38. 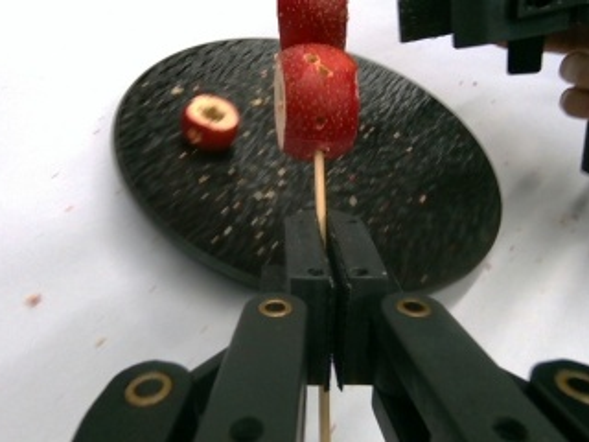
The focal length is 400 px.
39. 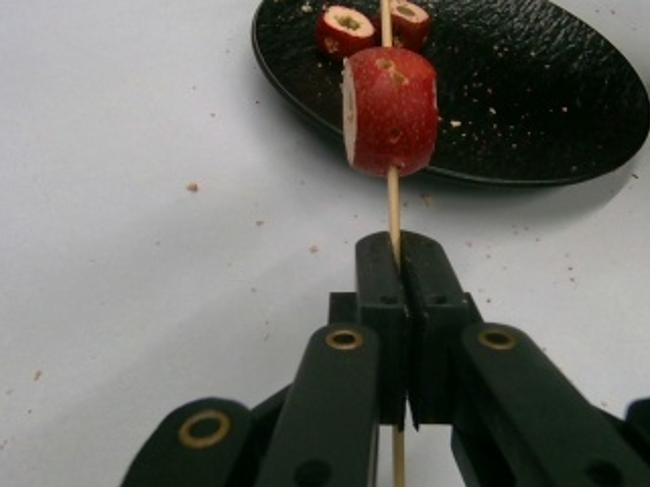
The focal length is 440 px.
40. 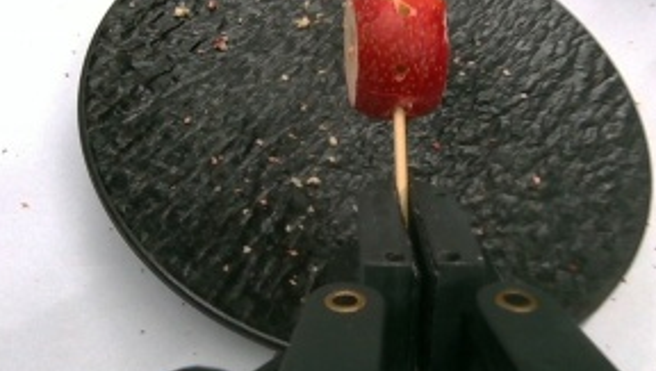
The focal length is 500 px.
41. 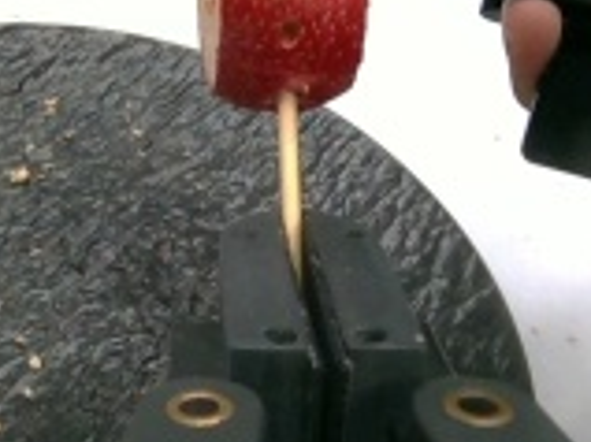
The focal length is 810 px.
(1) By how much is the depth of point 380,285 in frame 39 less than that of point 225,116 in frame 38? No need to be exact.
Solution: 0.12 m
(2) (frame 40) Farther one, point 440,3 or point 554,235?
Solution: point 554,235
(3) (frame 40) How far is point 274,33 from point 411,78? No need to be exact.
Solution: 0.12 m
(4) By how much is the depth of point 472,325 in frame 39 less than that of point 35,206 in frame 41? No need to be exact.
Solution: 0.14 m
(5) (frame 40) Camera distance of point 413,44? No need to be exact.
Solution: 0.10 m
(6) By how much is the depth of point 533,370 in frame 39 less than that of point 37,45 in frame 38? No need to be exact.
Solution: 0.20 m
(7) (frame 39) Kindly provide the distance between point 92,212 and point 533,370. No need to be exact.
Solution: 0.16 m
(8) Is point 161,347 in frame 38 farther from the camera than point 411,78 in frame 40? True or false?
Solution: true
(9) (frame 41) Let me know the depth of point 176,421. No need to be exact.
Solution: 0.07 m
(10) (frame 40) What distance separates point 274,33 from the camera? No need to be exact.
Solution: 0.21 m
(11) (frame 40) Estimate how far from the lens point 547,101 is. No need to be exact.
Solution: 0.20 m
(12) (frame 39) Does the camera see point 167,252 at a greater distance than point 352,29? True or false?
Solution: false
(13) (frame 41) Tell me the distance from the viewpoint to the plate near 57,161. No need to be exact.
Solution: 0.23 m
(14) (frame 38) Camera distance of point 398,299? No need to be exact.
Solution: 0.07 m
